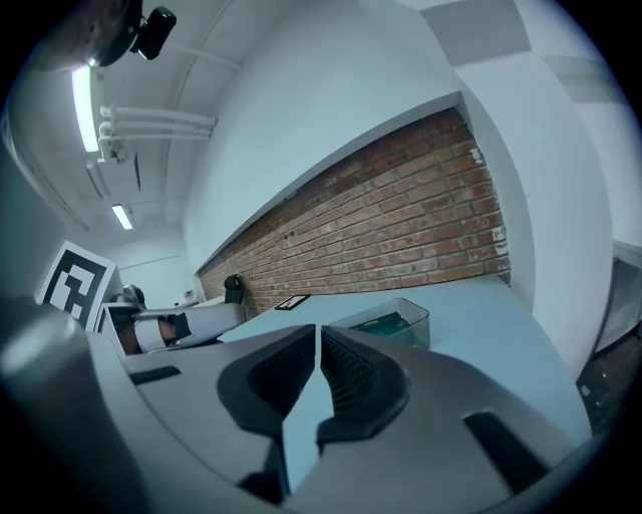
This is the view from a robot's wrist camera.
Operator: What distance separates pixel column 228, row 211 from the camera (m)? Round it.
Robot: Pixel column 228, row 211 sits about 1.26 m away.
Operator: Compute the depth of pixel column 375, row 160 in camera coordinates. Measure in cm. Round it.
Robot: 60 cm from the camera.
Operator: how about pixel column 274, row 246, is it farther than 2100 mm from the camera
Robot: nope
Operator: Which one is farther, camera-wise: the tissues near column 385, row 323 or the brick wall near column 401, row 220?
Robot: Looks like the brick wall.
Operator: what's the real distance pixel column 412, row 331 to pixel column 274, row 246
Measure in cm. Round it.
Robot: It's about 106 cm.
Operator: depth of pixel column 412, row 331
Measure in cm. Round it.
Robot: I'd say 26 cm.
